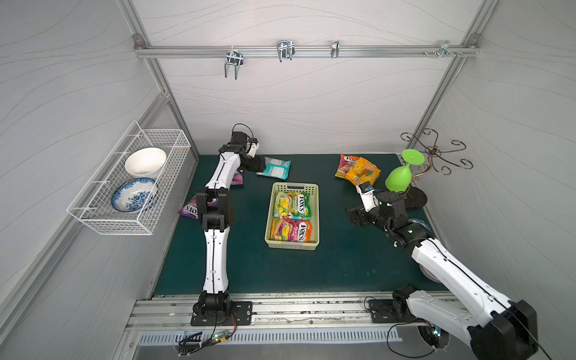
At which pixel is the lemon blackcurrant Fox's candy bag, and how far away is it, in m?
(296, 230), 0.925 m
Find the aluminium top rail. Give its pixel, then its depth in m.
(140, 50), 0.783 m
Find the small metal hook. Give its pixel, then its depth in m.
(334, 52), 0.802 m
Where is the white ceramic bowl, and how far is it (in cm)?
(144, 162), 76.9 cm
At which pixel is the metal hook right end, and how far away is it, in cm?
(443, 49), 79.2 cm
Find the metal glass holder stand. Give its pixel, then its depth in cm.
(435, 153), 81.7 cm
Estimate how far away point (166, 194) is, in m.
0.67
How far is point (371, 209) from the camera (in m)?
0.71
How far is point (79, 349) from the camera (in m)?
0.57
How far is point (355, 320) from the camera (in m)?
0.74
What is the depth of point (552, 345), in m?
0.58
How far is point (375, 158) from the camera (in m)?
1.15
